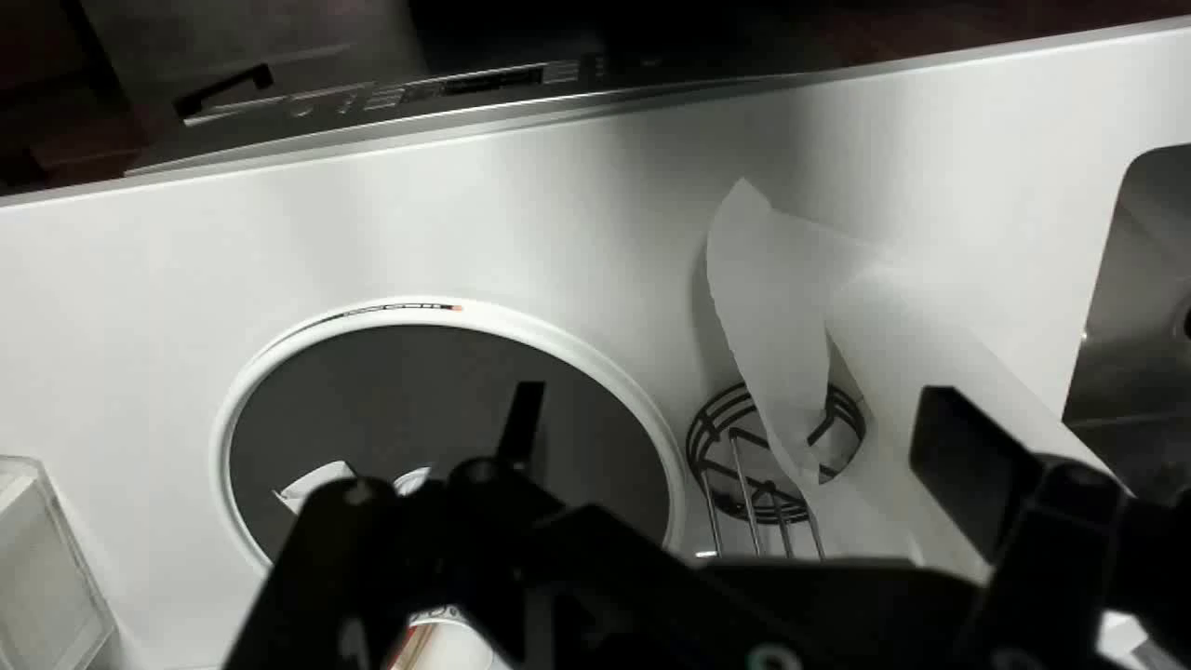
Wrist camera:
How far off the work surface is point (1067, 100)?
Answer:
0 millimetres
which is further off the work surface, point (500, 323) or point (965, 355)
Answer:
point (965, 355)
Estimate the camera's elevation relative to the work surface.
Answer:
495 millimetres
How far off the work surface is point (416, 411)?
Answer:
20 millimetres
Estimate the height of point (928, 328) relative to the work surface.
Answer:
96 millimetres
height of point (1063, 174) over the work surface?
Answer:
0 millimetres
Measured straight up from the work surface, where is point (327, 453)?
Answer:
19 millimetres
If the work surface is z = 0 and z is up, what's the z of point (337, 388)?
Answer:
18 millimetres
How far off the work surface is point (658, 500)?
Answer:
23 millimetres
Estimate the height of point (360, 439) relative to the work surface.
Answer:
20 millimetres
